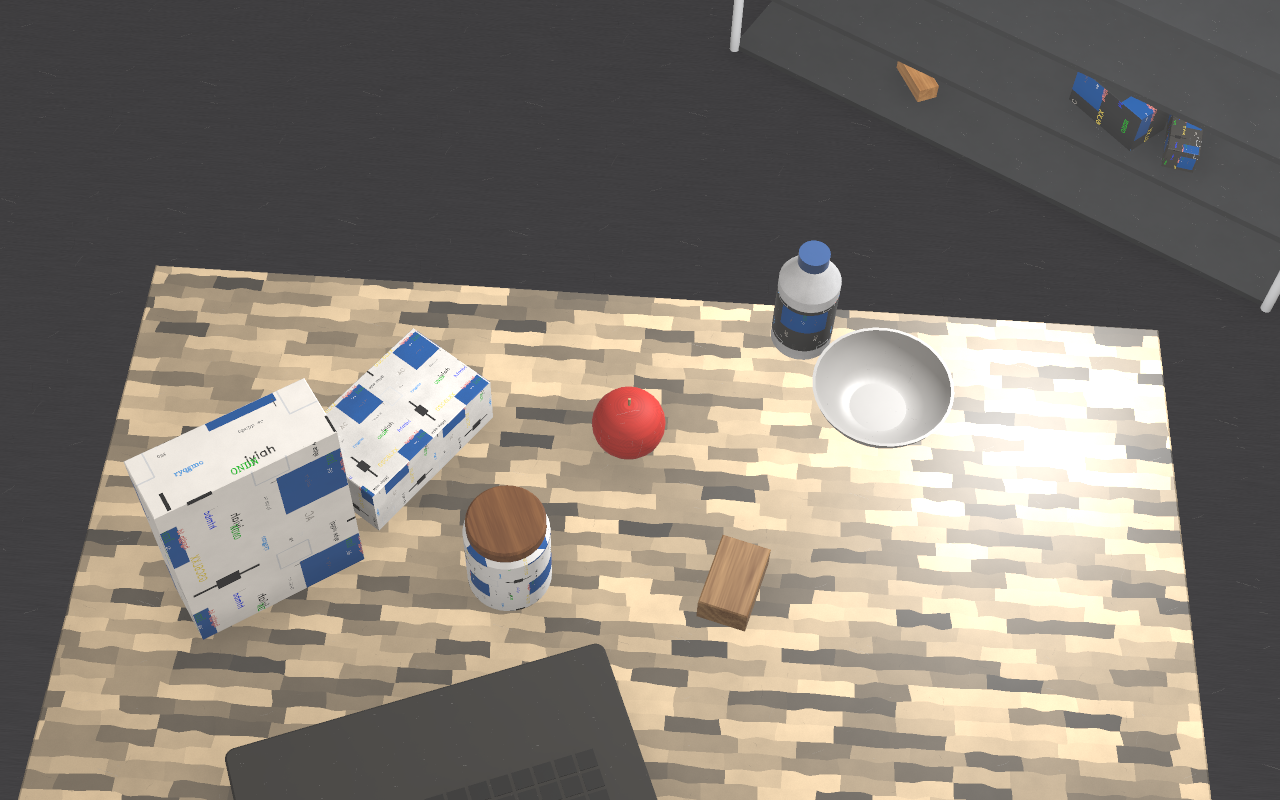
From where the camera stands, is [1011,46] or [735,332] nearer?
[735,332]

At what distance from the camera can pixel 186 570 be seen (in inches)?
60.12

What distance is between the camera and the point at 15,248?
2.616 meters

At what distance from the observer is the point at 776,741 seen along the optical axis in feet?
5.220

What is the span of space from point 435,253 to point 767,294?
1.577 feet

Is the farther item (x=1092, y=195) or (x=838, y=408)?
(x=1092, y=195)

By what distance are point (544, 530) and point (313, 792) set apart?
29.4 cm

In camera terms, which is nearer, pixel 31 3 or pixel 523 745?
pixel 523 745

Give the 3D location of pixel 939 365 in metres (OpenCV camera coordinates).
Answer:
(0.290, -0.033, 1.765)

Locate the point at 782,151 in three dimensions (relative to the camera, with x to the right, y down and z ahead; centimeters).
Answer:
(21.5, -37.4, 274.9)

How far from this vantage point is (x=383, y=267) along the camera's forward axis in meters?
2.613

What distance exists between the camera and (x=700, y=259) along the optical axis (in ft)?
8.644

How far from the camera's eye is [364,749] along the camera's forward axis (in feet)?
5.135

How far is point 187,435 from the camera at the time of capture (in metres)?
1.486

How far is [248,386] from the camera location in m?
1.777

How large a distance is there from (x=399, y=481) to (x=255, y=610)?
172mm

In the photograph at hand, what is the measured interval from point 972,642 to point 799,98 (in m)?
1.348
